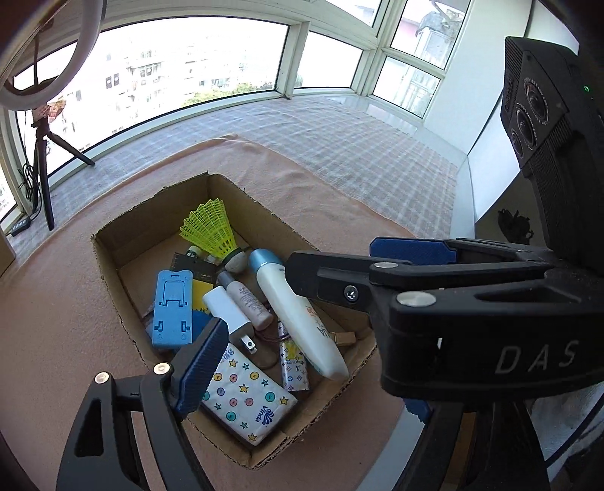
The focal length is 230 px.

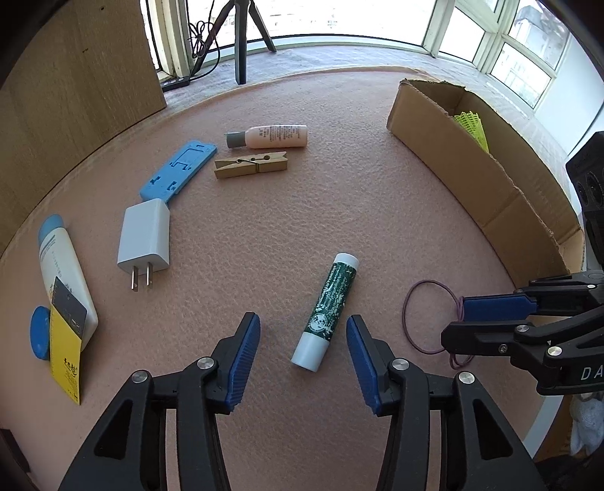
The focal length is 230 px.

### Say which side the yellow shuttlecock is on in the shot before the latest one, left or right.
Left

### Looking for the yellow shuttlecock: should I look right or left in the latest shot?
Right

